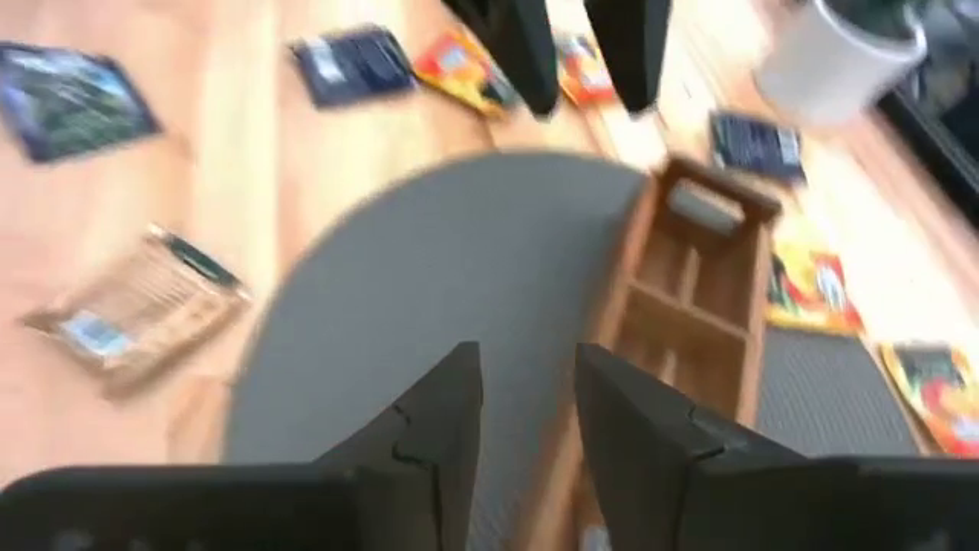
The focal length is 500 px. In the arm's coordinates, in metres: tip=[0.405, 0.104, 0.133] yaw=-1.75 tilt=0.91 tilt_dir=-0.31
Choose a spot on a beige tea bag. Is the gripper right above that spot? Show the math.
Beige tea bag: at (130, 320)
Going straight down, the gripper lands at: (456, 475)
Error right in the picture ≈ -0.154 m
Error up in the picture ≈ 0.059 m
Picture right, in the arm's axes = (cos(yaw), sin(yaw)) = (cos(-1.75), sin(-1.75)) = (-0.178, -0.984)
Picture up, in the arm's axes = (-sin(yaw), cos(yaw)) = (0.984, -0.178)
Move = error right · picture right + error up · picture up = -0.154 · (-0.178, -0.984) + 0.059 · (0.984, -0.178) = (0.085, 0.141) m
Target = tip + move = (0.405, 0.104) + (0.085, 0.141) = (0.490, 0.245) m
Length of the move = √(0.085² + 0.141²) = 0.165 m
Lined up (within 0.02 m)? 0.165 ≥ 0.02, so no
